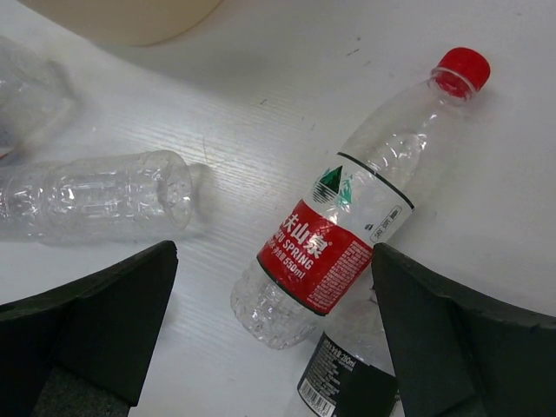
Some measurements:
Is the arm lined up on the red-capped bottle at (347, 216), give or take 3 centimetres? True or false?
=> False.
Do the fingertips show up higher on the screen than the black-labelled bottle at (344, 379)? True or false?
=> True.
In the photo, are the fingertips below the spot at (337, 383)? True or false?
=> False.
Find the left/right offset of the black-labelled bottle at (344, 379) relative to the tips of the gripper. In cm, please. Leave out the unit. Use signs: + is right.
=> 4.2
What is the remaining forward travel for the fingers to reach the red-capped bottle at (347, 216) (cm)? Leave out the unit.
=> 4.4
